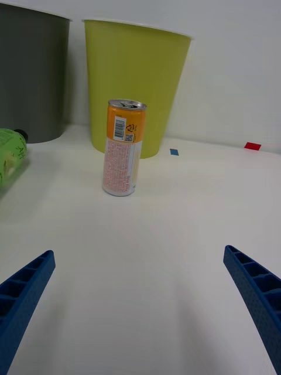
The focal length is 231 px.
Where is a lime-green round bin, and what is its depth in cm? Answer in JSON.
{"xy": [137, 82], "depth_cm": 39.0}
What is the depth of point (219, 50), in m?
0.518
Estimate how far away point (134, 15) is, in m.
0.480
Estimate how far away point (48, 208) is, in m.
0.307
